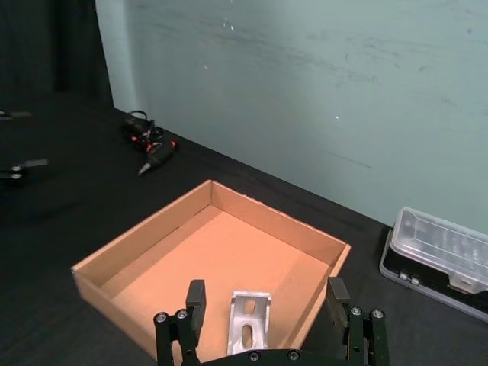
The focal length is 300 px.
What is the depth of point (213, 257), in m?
0.347
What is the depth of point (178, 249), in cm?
35.2
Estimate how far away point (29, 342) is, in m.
0.250
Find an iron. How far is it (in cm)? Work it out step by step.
Location: (249, 321)
Opposite edges: (229, 322), (267, 325)
Size in pixels = sqrt((267 - 229)^2 + (325 - 322)^2) = 38 px
Real size ≈ 3.4 cm
Distance = focal length * real size / size in pixels = 300 * 3.4 / 38 = 26.8 cm
